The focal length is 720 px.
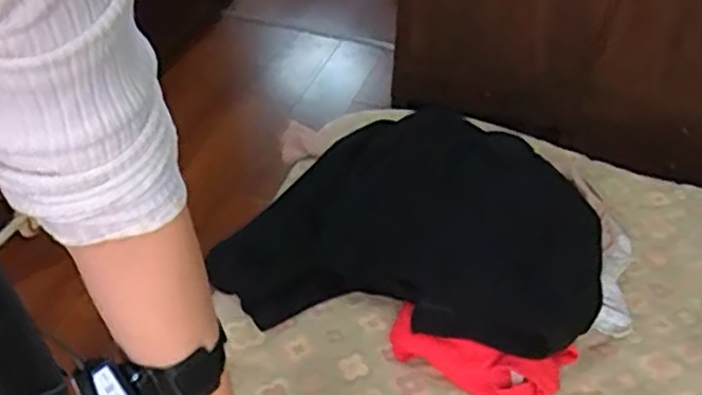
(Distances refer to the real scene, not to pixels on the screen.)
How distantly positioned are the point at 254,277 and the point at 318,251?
3.86 inches

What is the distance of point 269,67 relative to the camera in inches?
90.75

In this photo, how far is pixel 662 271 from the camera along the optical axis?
1034mm

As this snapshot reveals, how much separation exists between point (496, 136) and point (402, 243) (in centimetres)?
25.7

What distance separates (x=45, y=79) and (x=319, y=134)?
36.93 inches

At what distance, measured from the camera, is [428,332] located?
89.1 centimetres

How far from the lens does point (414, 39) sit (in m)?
1.605

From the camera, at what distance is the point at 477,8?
182.6 cm

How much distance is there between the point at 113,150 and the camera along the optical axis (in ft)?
1.240

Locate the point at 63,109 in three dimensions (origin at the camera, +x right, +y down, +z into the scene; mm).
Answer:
(-134, -41, 336)

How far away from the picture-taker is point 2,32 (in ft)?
0.919

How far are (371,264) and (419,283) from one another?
0.080 meters

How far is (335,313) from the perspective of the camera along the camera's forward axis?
3.149 feet

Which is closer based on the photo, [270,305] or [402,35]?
[270,305]

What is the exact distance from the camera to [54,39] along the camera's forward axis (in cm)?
30.0

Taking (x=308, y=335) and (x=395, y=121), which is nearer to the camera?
(x=308, y=335)

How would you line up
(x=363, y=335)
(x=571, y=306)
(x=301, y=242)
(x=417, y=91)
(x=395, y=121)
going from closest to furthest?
1. (x=571, y=306)
2. (x=363, y=335)
3. (x=301, y=242)
4. (x=395, y=121)
5. (x=417, y=91)

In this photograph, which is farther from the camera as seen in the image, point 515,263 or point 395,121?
point 395,121

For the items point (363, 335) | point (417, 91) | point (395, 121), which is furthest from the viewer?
point (417, 91)

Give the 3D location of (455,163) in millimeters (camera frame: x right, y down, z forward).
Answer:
(165, -54, 1140)

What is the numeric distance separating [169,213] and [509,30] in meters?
1.485

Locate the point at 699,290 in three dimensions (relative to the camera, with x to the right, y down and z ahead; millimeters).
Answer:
(489, 131, 1010)

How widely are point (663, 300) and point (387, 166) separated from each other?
17.61 inches
